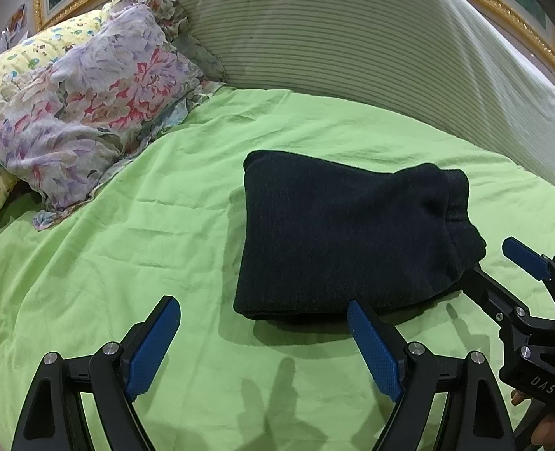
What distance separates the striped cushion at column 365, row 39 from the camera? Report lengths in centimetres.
28.9 centimetres, roughly.

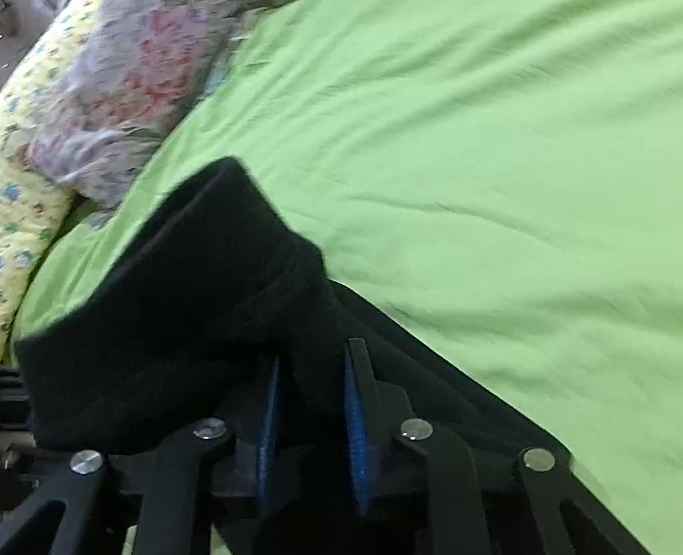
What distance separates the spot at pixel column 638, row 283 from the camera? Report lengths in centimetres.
13.5 centimetres, roughly.

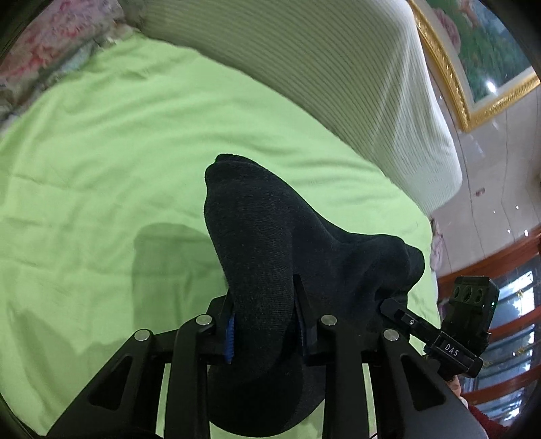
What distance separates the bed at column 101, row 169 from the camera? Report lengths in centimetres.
16.0 centimetres, roughly.

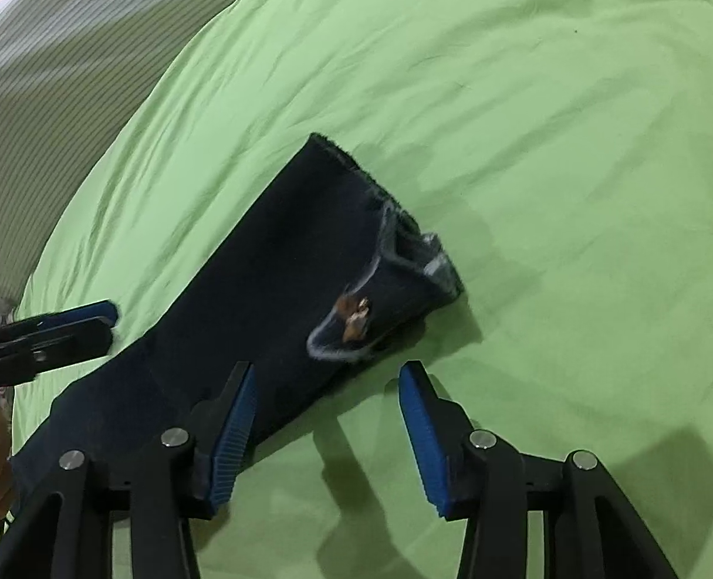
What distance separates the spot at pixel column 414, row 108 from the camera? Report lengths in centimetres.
18.3 centimetres, roughly.

